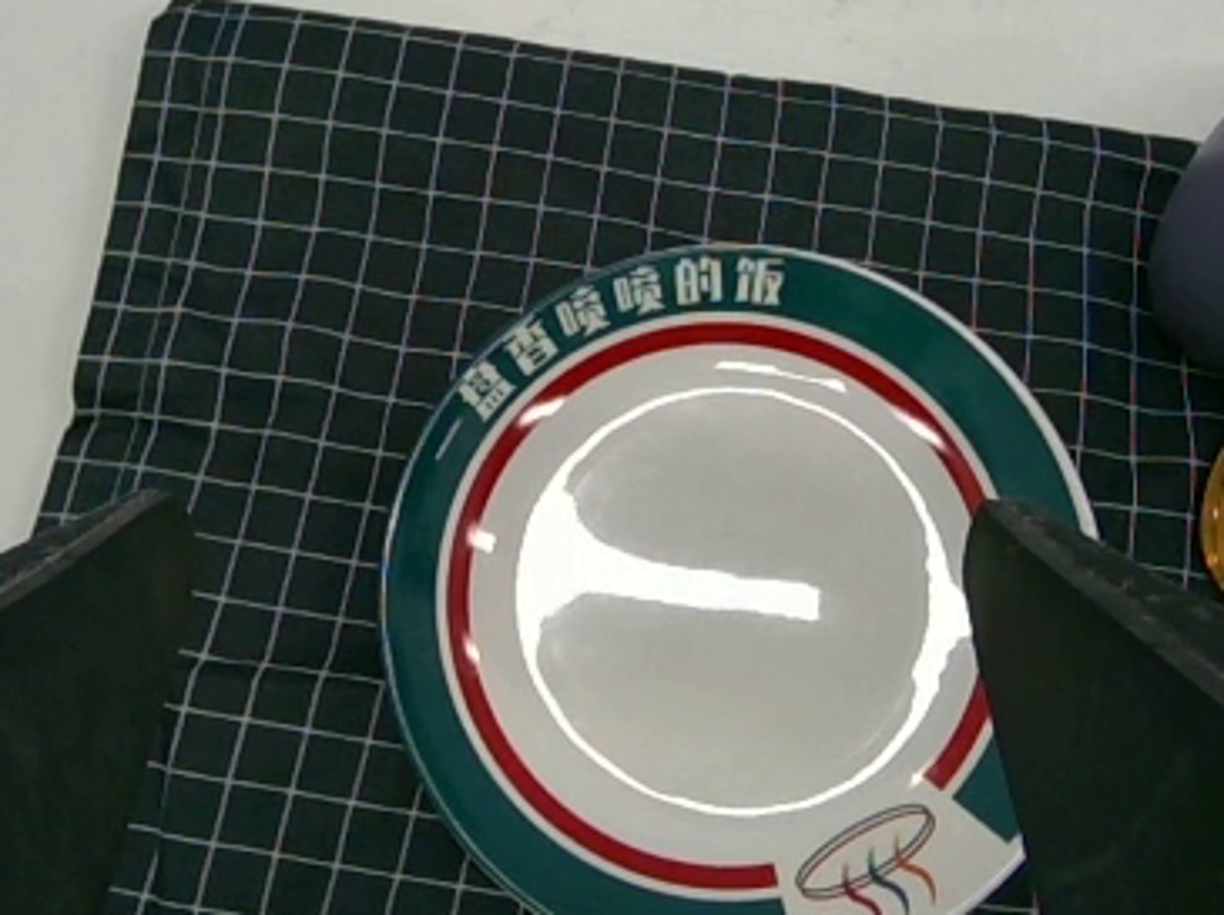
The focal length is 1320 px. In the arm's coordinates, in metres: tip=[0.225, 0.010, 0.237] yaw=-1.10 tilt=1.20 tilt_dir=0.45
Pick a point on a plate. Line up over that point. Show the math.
Plate: at (726, 591)
Spot straight below the gripper: (580, 683)
Error right in the picture ~ 0.040 m
Error up in the picture ~ 0.026 m
Picture right, in the arm's axes = (cos(yaw), sin(yaw)) = (cos(-1.10), sin(-1.10)) = (0.454, -0.891)
Picture up, in the arm's axes = (-sin(yaw), cos(yaw)) = (0.891, 0.454)
Move = error right * picture right + error up * picture up = 0.040 * (0.454, -0.891) + 0.026 * (0.891, 0.454) = (0.041, -0.024) m
Target = tip + move = (0.225, 0.010) + (0.041, -0.024) = (0.266, -0.014) m
Distance to move = sqrt(0.041**2 + (-0.024)**2) = 0.048 m
Lined up before the move (within 0.02 m)? 0.048 >= 0.02, so no
